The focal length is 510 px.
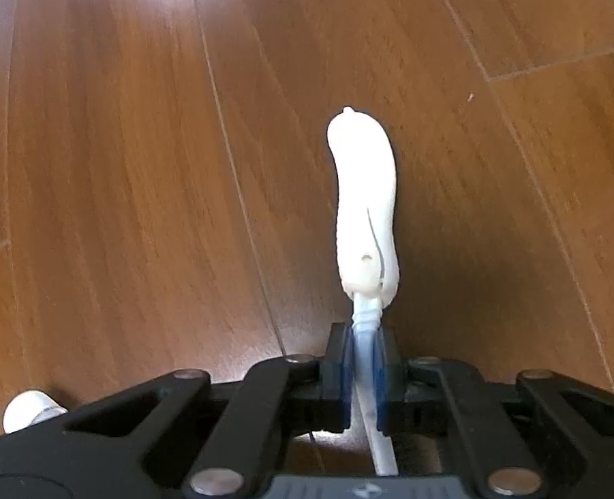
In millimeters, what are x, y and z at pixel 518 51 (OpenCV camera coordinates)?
(123, -118, 264)

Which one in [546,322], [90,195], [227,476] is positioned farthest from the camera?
[90,195]

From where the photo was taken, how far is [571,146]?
246 mm

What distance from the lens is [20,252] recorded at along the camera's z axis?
0.273m

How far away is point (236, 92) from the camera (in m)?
0.279

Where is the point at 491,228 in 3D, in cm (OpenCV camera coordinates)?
(9.2, -1.0, 24.1)

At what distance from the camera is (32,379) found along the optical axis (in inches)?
9.95

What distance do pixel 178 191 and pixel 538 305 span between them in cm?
19.6

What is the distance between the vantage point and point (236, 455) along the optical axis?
72 millimetres

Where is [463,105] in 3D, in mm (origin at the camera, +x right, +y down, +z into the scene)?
(84, -79, 259)

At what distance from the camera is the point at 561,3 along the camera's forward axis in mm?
269

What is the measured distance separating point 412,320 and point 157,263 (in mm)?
134

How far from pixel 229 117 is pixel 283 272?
94 millimetres

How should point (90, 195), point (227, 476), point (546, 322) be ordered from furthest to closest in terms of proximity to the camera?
1. point (90, 195)
2. point (546, 322)
3. point (227, 476)

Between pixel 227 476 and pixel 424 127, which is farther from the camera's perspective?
pixel 424 127

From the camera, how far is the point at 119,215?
0.270 meters

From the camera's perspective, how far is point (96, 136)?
286 millimetres

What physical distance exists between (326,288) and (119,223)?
0.398 ft

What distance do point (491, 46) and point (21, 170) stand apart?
1.000 feet

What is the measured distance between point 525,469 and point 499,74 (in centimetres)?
25.1

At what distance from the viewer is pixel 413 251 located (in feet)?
0.795
